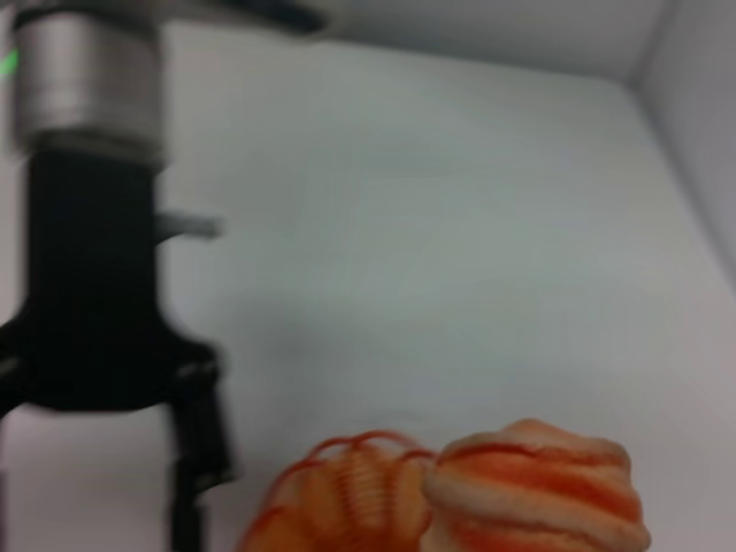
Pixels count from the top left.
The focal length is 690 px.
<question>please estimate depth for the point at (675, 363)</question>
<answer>Roughly 0.466 m.</answer>
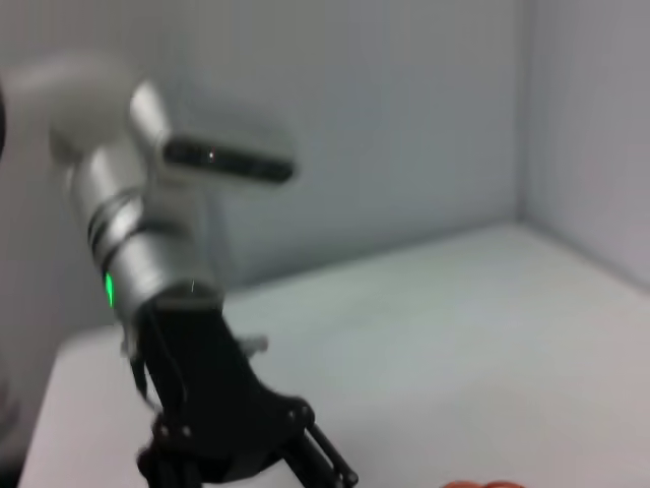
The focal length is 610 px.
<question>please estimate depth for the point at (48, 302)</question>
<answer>Roughly 0.660 m.</answer>
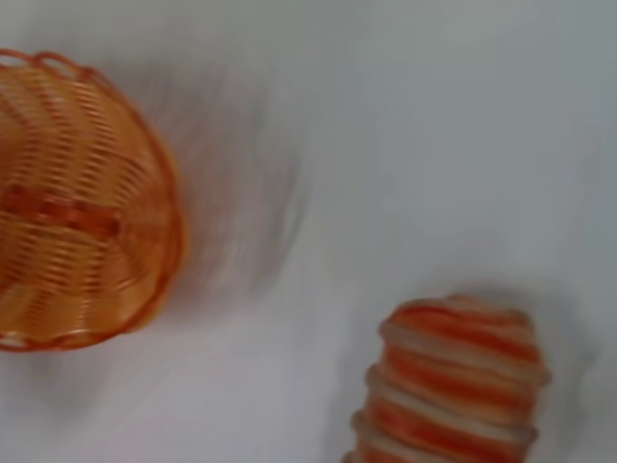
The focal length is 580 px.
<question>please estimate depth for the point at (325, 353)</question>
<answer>Roughly 0.258 m.</answer>
